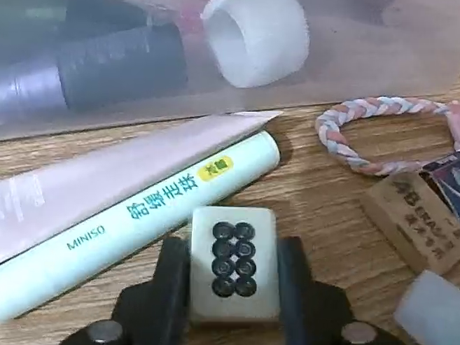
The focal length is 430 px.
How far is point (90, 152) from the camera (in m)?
0.140
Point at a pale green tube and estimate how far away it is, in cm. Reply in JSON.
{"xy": [99, 241], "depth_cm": 11.6}
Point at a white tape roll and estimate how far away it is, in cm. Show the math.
Pixel: (255, 26)
Endpoints: (211, 50), (306, 18)
Size in pixels = √((306 - 211)² + (50 - 18)²) = 100 px
Real size ≈ 3.3 cm
Distance from the camera = focal length × real size / size in pixels = 430 × 3.3 / 100 = 14.2 cm
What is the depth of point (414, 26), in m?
0.148
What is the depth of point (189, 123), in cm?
15.4
